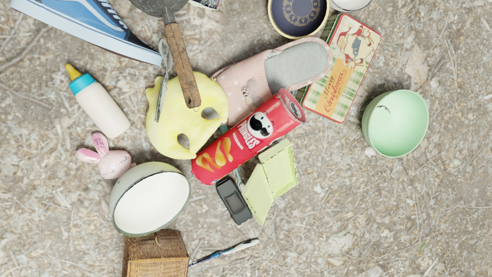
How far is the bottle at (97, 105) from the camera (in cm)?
61.9
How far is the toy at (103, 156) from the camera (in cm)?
65.6
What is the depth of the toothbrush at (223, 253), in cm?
78.6
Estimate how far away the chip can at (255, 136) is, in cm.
65.3
